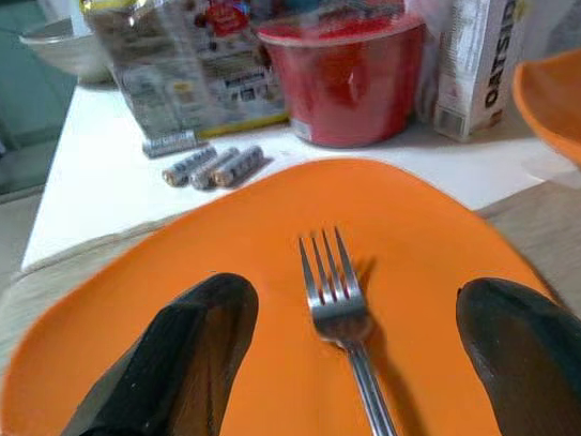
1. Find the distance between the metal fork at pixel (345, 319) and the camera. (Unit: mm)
185 millimetres.
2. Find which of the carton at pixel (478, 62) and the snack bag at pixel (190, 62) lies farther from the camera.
The snack bag.
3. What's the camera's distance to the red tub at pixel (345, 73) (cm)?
28.8 centimetres.
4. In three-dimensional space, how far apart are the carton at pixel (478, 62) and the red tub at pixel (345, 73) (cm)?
8.5 centimetres.
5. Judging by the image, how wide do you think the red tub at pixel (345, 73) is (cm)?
9.9 centimetres.
